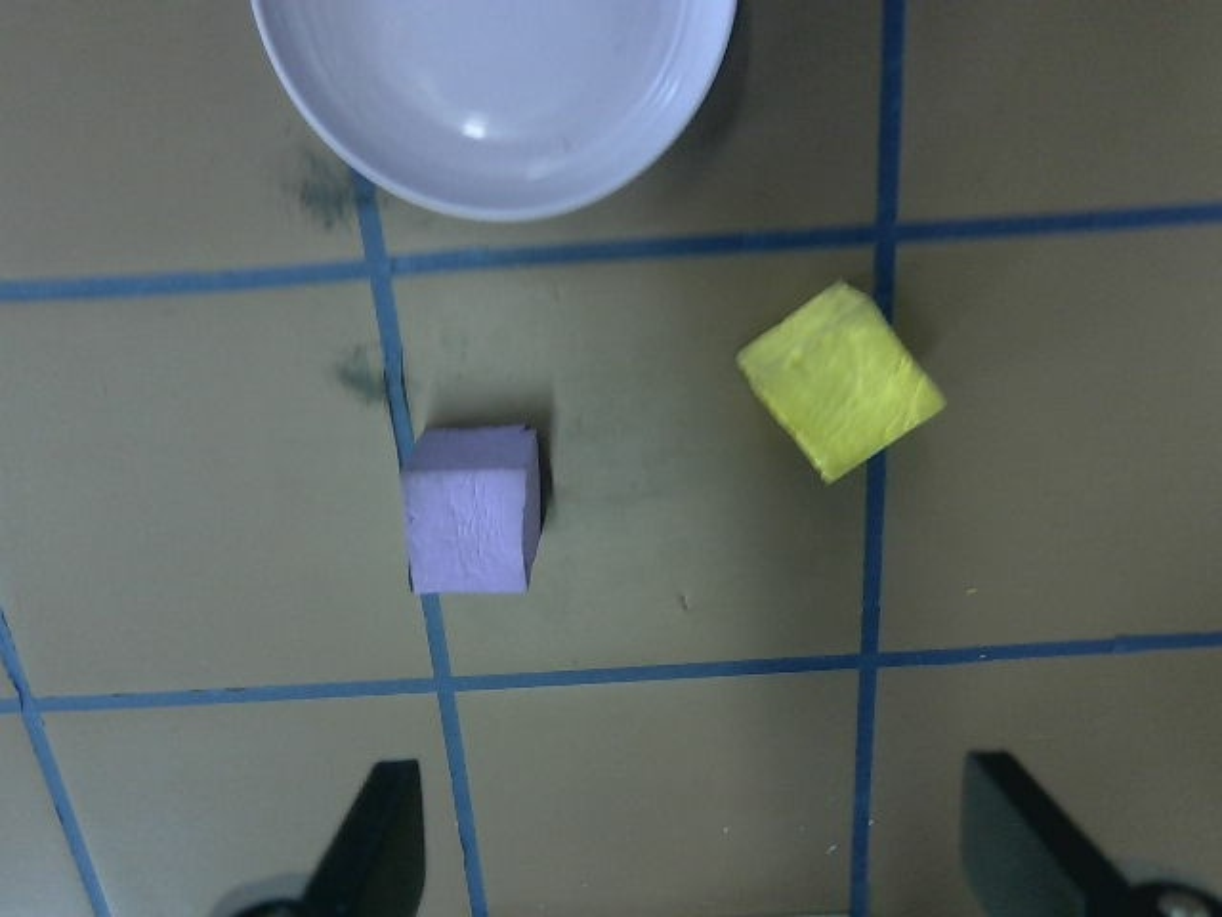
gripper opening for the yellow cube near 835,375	2.3 inches.
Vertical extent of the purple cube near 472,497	2.4 inches.
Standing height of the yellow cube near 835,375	2.4 inches.
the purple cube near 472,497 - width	2.4 inches.
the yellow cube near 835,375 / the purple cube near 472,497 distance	6.6 inches.
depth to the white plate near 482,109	15.4 inches.
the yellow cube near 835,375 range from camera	14.9 inches.
